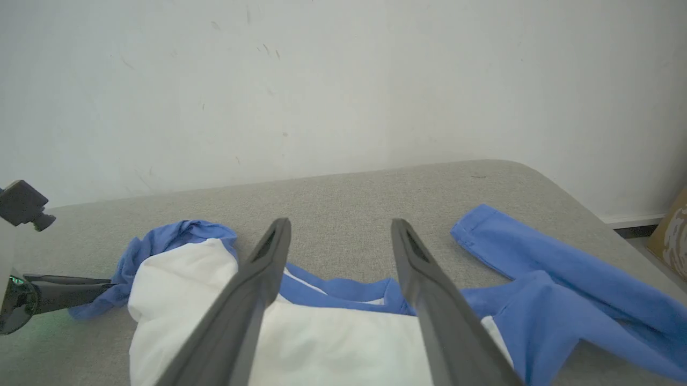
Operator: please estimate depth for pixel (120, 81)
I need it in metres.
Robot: The camera is 0.515 m from pixel (120, 81).
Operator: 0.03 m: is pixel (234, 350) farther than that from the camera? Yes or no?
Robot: Yes.
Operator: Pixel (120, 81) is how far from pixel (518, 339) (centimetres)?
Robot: roughly 73.3 cm
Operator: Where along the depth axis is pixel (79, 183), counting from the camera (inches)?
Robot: 26.1 in or so.
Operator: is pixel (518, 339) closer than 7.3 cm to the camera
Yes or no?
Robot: No.
